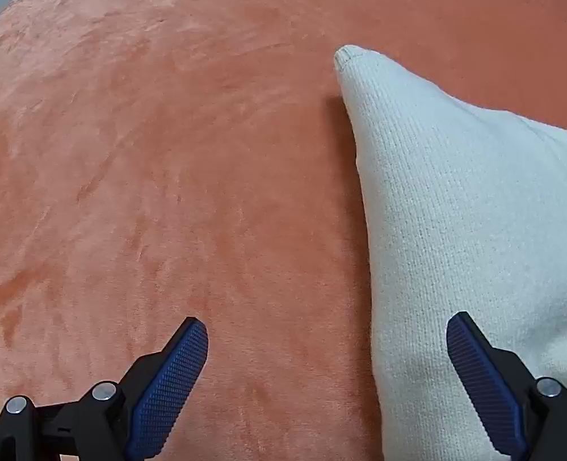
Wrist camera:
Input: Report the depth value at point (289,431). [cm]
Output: 17.0
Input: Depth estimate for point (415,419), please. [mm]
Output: 137
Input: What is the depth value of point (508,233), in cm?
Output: 16.0
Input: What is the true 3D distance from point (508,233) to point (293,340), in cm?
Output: 13.4
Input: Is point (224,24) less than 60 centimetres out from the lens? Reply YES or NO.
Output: YES.
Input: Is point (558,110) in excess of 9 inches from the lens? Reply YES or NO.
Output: YES.
